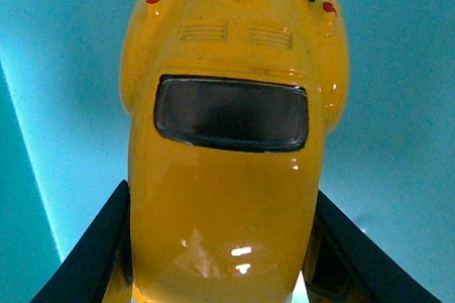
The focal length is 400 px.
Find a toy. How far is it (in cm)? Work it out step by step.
Pixel: (235, 69)
Edge pixels: (130, 132), (322, 142)
Apparent size = √((322 - 130)² + (142 - 132)²) = 192 px
True size ≈ 3.5 cm
Distance = focal length × true size / apparent size = 400 × 3.5 / 192 = 7.3 cm
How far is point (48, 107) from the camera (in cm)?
14.6
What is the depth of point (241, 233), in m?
0.071
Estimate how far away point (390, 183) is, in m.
0.127
